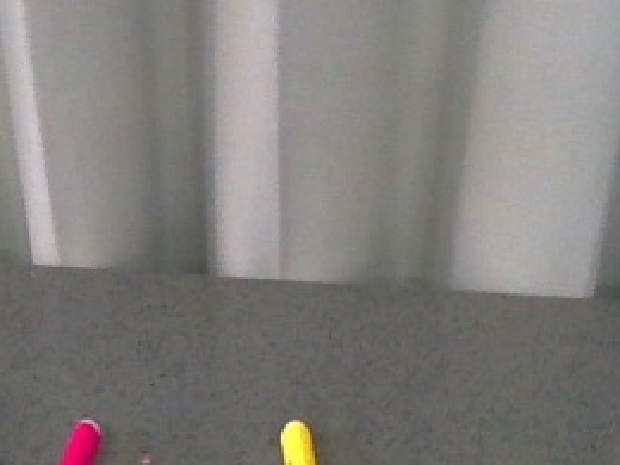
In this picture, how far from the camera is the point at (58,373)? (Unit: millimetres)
561 millimetres, roughly.
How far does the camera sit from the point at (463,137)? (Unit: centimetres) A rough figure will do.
Its depth is about 63 centimetres.
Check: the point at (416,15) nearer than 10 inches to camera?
no
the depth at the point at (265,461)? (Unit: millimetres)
504 millimetres, roughly.
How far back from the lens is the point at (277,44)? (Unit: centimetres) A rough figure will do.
56 centimetres.
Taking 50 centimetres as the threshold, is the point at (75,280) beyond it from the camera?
yes
